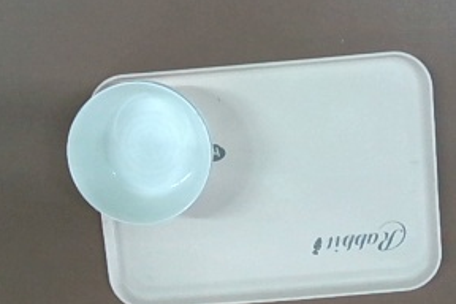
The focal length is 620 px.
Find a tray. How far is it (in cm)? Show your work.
Position in the image: (317, 206)
Edges: (260, 64), (279, 299)
Apparent size = √((279 − 260)² + (299 − 64)²) = 236 px
Physical size ≈ 22.0 cm
Distance = focal length × physical size ÷ apparent size = 620 × 22.0 ÷ 236 = 57.8 cm
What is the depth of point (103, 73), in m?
0.553
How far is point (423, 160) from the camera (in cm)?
55.5
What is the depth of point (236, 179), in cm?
56.1
